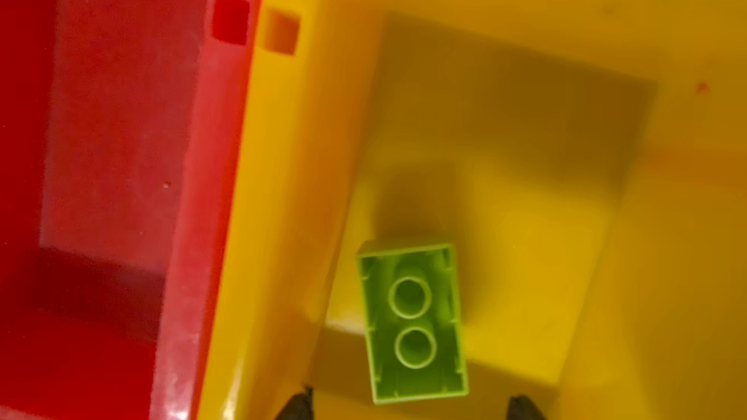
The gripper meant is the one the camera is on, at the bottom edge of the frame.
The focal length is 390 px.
Prompt: How far ahead of the fingertips, along the gripper's axis, is the green lego near 405,271? (Unit: cm)
Response: About 3.5 cm, forward only.

Prompt: how far is the red container near 61,34 in front of gripper along the direction its pointing
(Unit: cm)
Response: Around 9.5 cm to go.

Prompt: For alignment with the red container near 61,34, how much vertical motion in the tool frame does the gripper need? (Unit: cm)
Response: A correction of 7.1 cm up.

Prompt: How far must the end effector travel sideways and vertically to aim directly at the green lego near 405,271? (Unit: cm)
Response: Translate 0.2 cm right and 1.3 cm up.

Prompt: Would a move to the left bring the gripper in line with the red container near 61,34?
Response: Yes.

